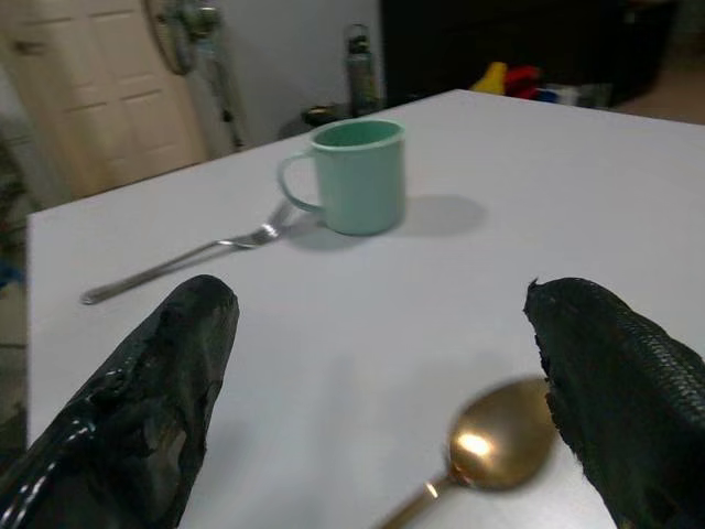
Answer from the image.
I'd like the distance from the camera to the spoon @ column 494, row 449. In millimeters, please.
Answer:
194
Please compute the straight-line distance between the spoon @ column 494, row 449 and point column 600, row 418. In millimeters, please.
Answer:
132
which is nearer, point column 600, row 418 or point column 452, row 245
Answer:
point column 600, row 418
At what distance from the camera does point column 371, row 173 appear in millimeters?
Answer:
364
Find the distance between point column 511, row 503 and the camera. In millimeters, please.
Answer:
181
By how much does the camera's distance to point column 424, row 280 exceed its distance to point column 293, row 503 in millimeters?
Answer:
131
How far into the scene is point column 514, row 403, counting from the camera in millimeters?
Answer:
205
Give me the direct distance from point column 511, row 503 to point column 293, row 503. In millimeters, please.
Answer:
92
